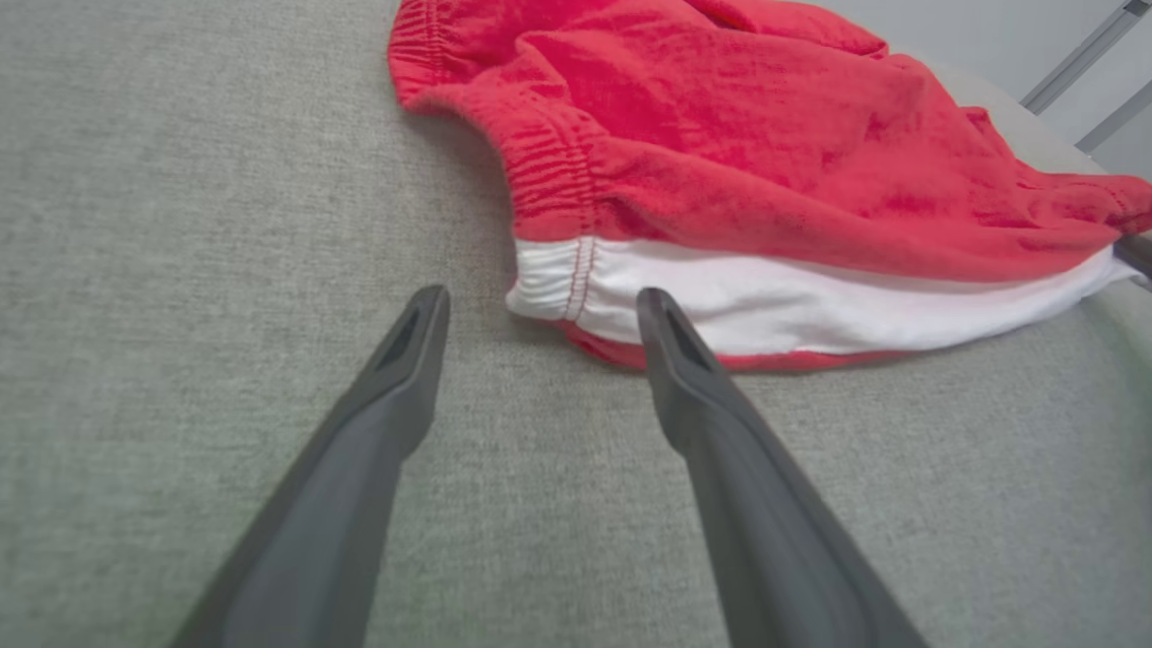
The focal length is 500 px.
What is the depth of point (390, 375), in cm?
8.0
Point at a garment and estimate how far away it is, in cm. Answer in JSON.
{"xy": [739, 82], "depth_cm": 16.2}
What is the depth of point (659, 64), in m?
0.16
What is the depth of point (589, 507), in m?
0.11
